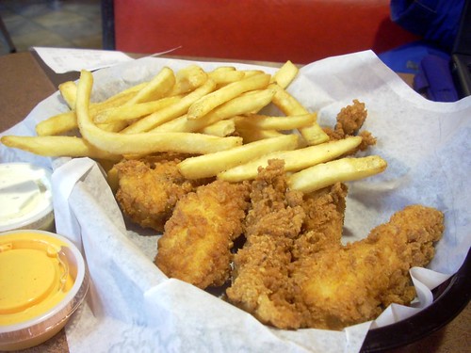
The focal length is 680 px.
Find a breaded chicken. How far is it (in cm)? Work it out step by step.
Position in the image: (318, 259)
Endpoints: (234, 259), (431, 257)
Apparent size = √((431 - 234)² + (259 - 257)²) = 197 px
True size ≈ 9.4 cm
Depth = focal length · true size / apparent size = 680 · 9.4 / 197 = 32.4 cm
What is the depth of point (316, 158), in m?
0.369
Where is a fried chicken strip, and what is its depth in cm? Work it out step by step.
Position in the image: (267, 250)
Endpoints: (264, 322), (275, 160)
Apparent size = √((275 - 264)² + (322 - 160)²) = 162 px
True size ≈ 7.7 cm
Depth = focal length · true size / apparent size = 680 · 7.7 / 162 = 32.3 cm
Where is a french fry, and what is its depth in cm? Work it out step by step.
Position in the image: (146, 137)
Endpoints: (76, 113), (238, 145)
Apparent size = √((238 - 76)² + (145 - 113)²) = 165 px
True size ≈ 8.9 cm
Depth = focal length · true size / apparent size = 680 · 8.9 / 165 = 36.7 cm
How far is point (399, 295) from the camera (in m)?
0.327
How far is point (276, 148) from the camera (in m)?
0.375
